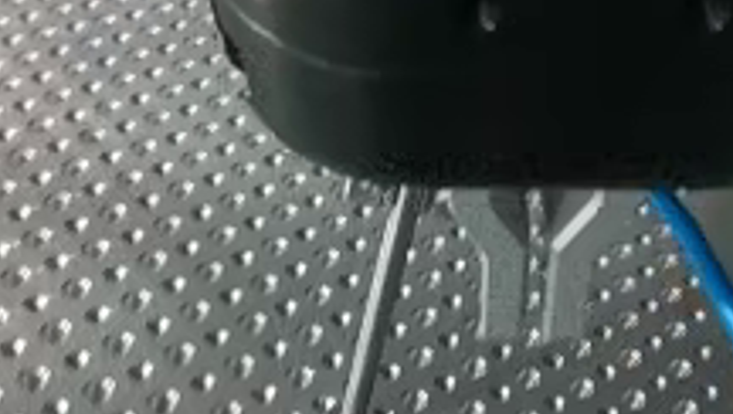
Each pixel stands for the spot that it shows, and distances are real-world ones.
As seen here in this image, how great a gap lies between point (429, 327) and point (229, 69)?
0.168 m

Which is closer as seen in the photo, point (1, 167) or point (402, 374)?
point (402, 374)

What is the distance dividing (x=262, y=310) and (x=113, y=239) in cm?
6.2

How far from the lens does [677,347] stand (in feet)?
1.274

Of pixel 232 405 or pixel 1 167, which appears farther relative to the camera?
pixel 1 167

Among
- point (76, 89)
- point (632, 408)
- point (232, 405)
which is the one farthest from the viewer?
point (76, 89)

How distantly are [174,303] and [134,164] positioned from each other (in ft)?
0.249

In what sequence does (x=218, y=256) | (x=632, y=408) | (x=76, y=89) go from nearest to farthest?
(x=632, y=408) < (x=218, y=256) < (x=76, y=89)

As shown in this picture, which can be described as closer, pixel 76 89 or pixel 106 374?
pixel 106 374

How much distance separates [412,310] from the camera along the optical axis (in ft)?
1.252

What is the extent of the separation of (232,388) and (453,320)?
8.7 centimetres

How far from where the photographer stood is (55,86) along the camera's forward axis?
0.445 metres

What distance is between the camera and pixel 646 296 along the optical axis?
408mm

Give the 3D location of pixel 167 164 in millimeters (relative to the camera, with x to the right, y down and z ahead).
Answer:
(-78, -17, 421)

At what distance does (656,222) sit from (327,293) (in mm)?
158

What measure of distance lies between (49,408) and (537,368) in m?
0.165

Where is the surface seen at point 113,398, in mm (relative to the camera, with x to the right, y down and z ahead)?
(-80, 61, 332)

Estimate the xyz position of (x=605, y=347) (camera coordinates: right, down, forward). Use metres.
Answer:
(0.090, 0.053, 0.382)

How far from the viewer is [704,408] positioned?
367 millimetres

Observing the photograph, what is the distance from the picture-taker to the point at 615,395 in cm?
36.6

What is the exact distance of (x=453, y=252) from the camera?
1.341 ft

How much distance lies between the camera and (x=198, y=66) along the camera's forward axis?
0.472m

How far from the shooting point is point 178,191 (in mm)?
411
